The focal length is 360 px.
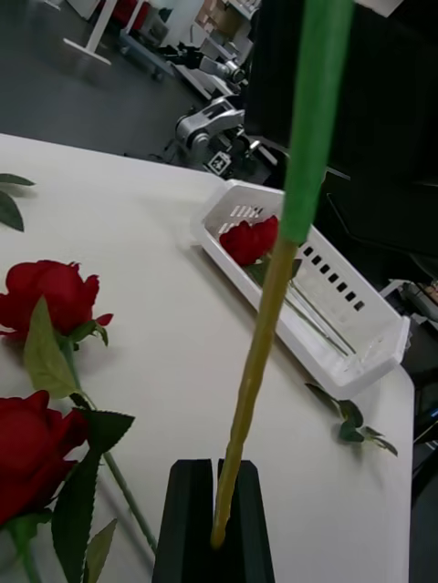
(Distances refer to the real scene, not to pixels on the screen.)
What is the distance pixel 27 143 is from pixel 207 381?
16.26 inches

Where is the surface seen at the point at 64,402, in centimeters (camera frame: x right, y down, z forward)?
(-12.0, 8.7, 27.9)

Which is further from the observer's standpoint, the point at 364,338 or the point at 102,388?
the point at 364,338

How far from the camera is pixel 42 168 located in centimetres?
47.7

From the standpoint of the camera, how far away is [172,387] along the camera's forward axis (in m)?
0.358

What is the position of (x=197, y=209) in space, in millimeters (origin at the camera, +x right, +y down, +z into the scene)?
(-39, -167, 720)

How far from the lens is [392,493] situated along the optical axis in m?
0.471

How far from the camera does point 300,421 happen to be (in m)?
0.452

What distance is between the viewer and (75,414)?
0.208m

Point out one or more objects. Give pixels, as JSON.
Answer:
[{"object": "red flowers", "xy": [47, 296]}]

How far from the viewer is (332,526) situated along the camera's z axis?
1.192ft

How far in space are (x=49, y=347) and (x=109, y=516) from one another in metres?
0.124

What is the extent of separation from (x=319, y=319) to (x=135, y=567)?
545 millimetres

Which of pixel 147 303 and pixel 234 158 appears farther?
pixel 234 158

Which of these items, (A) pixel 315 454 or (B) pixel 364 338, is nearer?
(A) pixel 315 454

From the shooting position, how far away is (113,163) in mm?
623

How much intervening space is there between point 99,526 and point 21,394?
10.7 cm

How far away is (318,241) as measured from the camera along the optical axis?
0.732 metres
